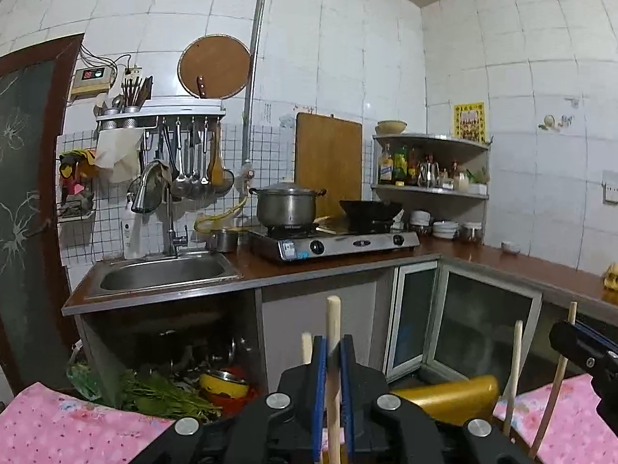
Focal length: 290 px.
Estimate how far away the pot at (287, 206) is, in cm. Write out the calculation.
Actual size ≈ 17.3 cm
Opposite edges: (287, 183), (287, 227)
Apparent size = 227 - 183 = 44 px
Distance from the camera = focal length * actual size / apparent size = 290 * 17.3 / 44 = 114.0 cm
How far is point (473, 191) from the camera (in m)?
1.577
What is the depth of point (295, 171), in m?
1.458
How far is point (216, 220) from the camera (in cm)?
124.8
